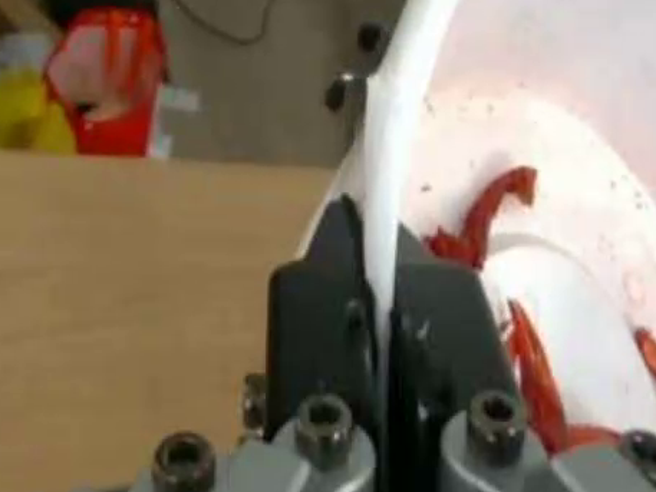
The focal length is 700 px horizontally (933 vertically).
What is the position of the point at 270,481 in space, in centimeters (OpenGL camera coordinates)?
(-0.7, -2.1, -8.2)

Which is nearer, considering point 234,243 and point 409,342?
point 409,342

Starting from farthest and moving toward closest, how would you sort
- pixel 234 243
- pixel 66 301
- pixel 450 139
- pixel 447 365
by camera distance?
1. pixel 234 243
2. pixel 66 301
3. pixel 450 139
4. pixel 447 365

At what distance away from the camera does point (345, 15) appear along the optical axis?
2684 mm

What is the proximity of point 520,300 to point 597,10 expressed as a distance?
0.068 meters

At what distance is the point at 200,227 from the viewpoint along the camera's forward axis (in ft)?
2.224

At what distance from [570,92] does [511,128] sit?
0.024 meters

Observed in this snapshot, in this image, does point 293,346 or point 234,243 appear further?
point 234,243

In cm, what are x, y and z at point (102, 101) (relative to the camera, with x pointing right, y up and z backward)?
(-49.3, 23.9, -150.1)

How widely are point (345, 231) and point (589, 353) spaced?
120 millimetres

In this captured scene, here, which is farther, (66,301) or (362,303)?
(66,301)

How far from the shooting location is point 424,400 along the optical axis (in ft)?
0.328

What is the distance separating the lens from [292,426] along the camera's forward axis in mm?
95

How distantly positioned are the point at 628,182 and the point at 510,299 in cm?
6.2

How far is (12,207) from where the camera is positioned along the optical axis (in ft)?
1.951

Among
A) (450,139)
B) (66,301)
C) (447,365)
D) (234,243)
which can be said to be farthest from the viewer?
(234,243)

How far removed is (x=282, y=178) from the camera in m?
0.766

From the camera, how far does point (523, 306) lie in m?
0.209

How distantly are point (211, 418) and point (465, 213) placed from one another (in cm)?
40.6

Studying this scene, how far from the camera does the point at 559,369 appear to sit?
0.210m

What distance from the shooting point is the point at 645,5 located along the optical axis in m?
0.210

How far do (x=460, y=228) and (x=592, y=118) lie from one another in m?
0.061

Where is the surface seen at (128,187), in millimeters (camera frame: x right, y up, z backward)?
(-193, 43, -665)
